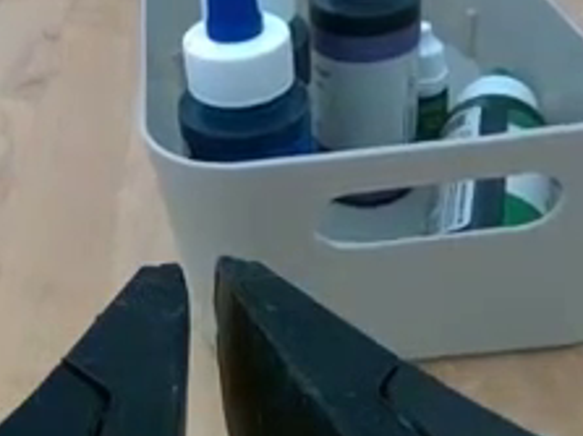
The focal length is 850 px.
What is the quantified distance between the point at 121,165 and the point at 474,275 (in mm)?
161

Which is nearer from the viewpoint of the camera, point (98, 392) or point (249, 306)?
point (98, 392)

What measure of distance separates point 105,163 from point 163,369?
277 mm

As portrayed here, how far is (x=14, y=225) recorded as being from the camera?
1.031 feet

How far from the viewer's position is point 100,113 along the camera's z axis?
14.72 inches

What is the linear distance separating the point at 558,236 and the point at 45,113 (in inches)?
9.33

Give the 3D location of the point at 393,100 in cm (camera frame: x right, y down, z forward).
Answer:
(3.2, -3.9, 28.6)

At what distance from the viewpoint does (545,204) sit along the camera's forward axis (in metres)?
0.238

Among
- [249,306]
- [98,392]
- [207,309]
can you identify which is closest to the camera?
[98,392]

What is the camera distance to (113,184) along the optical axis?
0.333 m

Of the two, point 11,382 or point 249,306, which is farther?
point 11,382

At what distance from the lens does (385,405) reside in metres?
0.072

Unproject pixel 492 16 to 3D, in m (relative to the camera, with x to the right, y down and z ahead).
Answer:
(0.077, -0.080, 0.352)

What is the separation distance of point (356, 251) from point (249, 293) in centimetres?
13.0

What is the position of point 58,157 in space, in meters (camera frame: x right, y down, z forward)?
(-0.098, -0.025, 0.348)

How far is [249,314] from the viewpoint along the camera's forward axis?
0.090 meters

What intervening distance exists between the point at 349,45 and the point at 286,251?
81 millimetres

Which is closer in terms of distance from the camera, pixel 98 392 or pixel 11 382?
pixel 98 392

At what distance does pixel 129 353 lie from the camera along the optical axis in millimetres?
78

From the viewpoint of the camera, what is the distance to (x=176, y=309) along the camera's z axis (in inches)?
3.51

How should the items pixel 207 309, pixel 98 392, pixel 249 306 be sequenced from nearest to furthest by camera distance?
1. pixel 98 392
2. pixel 249 306
3. pixel 207 309

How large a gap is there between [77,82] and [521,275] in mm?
240

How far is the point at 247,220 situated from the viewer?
8.39 inches
